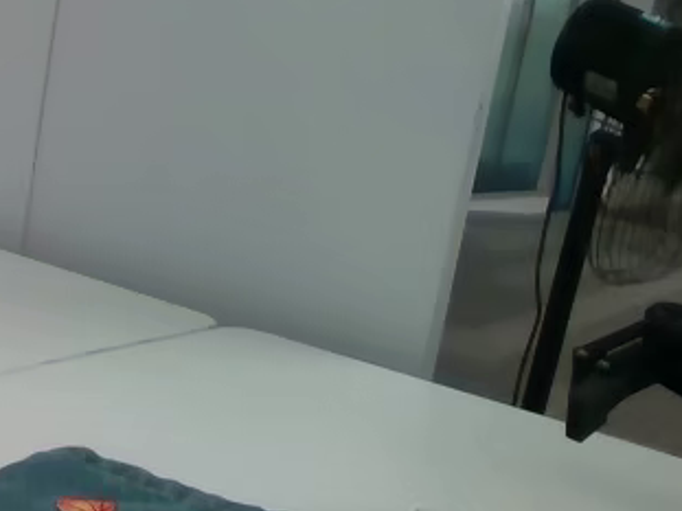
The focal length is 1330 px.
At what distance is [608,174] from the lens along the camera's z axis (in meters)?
1.801

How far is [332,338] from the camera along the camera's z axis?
1.065 metres

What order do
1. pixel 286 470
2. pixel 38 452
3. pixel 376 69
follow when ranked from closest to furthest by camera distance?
pixel 38 452 → pixel 286 470 → pixel 376 69

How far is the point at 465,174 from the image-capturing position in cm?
101.5

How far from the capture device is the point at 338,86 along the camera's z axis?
3.427 ft

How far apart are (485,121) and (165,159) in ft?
0.901

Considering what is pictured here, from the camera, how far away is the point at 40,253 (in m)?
1.170

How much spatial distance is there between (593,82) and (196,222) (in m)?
0.844

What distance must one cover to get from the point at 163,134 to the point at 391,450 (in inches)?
16.52

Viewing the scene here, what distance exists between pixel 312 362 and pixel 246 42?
27.5 cm

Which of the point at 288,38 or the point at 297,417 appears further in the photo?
the point at 288,38

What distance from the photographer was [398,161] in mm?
1031

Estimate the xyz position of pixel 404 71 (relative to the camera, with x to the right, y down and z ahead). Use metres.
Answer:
(0.048, -0.141, 1.022)

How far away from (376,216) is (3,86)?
366mm

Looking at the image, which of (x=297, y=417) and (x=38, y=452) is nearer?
(x=38, y=452)

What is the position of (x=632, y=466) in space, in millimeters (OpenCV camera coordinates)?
(187, 135, 864)

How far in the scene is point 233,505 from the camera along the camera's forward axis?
647 millimetres

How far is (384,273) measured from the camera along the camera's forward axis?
1044mm

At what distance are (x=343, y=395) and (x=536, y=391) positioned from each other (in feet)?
3.204

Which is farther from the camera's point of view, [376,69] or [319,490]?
[376,69]

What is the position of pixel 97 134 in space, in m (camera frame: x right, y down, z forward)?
(-0.208, -0.103, 1.136)

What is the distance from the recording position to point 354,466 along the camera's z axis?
2.489 feet

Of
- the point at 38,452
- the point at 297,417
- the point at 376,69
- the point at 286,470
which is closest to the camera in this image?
the point at 38,452
